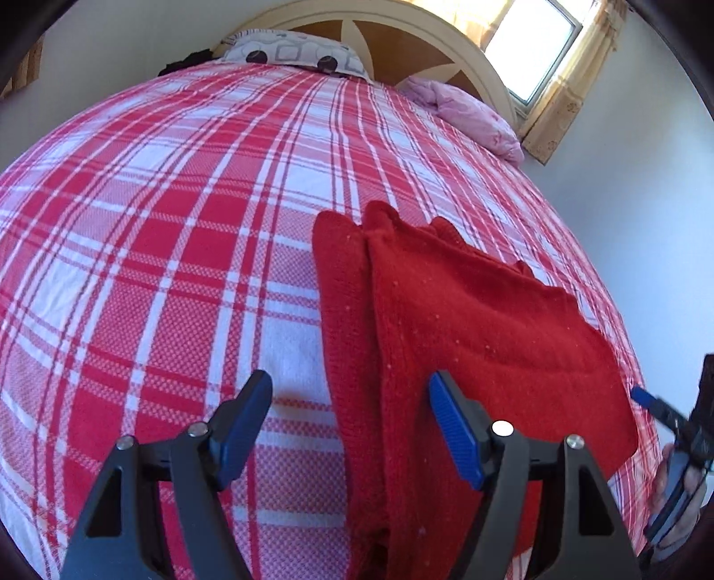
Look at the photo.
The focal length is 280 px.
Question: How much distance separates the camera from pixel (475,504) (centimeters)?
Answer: 9.5cm

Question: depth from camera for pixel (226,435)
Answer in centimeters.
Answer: 6.8cm

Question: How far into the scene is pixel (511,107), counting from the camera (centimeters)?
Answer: 107.2cm

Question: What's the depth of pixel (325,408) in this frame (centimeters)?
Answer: 12.9cm

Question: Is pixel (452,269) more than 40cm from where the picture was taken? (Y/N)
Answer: N

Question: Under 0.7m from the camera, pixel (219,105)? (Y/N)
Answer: Y

